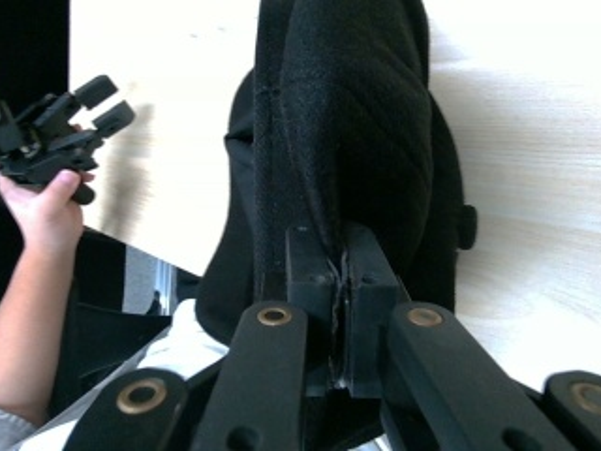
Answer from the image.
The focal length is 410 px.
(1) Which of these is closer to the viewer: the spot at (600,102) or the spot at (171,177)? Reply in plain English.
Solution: The nearer one is the spot at (600,102).
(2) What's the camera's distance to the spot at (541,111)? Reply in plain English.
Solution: That's 22.2 centimetres.
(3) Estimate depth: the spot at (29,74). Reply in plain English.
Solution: It's roughly 112.9 centimetres from the lens.
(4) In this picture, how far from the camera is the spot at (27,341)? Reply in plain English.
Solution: The spot at (27,341) sits about 43.6 centimetres away.
